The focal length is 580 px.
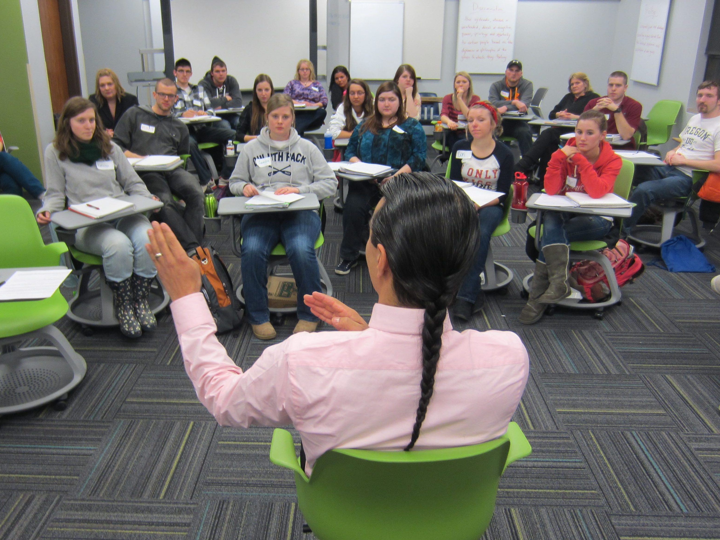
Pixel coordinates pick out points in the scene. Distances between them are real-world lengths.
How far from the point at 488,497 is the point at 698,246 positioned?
3972 mm

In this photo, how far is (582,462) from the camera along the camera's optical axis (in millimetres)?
2148

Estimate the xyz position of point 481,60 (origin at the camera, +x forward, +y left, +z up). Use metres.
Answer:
(8.23, -1.72, 2.99)

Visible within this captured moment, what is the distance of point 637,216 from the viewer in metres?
4.25

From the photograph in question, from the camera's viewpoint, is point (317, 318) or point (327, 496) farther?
point (317, 318)

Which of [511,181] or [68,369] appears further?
[511,181]

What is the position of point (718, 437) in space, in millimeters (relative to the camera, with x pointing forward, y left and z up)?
(2307, -1425, -666)

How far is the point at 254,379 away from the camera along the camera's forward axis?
3.29ft

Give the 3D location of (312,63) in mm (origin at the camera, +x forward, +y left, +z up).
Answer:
(7345, 610, 2633)

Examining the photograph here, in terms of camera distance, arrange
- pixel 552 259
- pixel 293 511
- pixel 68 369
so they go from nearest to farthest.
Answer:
pixel 293 511 → pixel 68 369 → pixel 552 259

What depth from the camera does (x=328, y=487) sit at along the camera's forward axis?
3.49 feet

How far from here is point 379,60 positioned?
8.34 metres

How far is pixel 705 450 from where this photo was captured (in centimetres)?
223

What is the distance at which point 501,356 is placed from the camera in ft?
3.31

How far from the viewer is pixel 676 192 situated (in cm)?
412

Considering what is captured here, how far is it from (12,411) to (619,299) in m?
3.12

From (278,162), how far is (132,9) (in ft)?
20.2

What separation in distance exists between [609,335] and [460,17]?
20.7 ft

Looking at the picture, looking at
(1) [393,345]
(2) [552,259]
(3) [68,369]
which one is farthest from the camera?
(2) [552,259]

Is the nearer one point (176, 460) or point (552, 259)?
point (176, 460)

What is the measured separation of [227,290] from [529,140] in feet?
14.6

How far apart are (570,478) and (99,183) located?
2.71 m

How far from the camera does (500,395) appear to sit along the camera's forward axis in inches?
39.4
